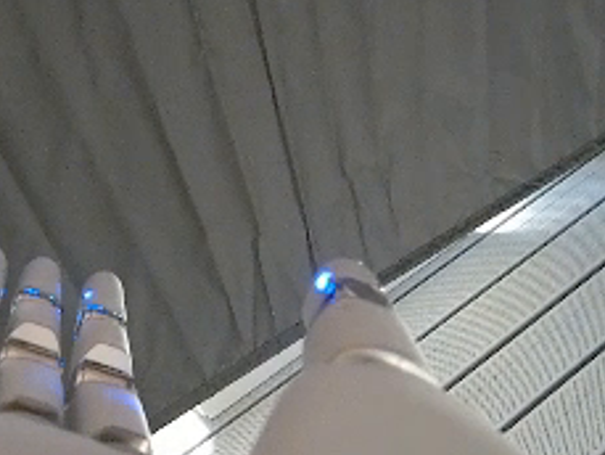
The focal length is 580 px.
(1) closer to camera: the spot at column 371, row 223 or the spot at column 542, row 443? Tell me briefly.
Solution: The spot at column 371, row 223 is the nearer one.
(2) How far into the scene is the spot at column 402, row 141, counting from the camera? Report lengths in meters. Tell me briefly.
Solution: It's roughly 1.049 m from the lens.
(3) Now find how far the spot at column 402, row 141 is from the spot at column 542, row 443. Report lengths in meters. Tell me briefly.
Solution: Approximately 1.015 m.
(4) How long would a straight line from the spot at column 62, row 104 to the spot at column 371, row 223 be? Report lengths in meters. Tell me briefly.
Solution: Approximately 0.574 m.
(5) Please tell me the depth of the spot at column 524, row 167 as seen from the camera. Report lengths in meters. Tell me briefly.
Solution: It's about 1.232 m away.
